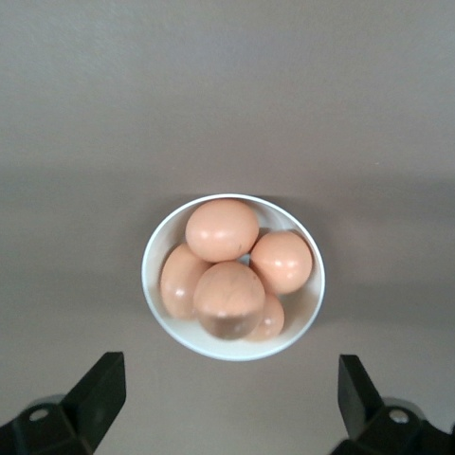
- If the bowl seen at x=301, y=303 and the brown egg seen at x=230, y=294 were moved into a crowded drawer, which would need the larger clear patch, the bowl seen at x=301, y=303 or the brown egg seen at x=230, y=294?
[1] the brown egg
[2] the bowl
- 2
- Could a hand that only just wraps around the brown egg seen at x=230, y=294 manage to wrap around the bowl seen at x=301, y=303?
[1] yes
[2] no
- 2
